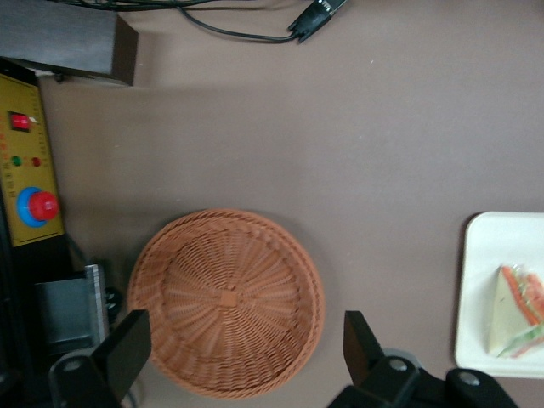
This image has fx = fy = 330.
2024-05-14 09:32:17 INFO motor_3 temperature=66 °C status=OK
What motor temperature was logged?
The logged motor temperature was 66 °C.
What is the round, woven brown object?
It is a wicker basket.
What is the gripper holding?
Nothing
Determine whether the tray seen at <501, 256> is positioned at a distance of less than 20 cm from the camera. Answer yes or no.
No
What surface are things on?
A plain grey-brown surface
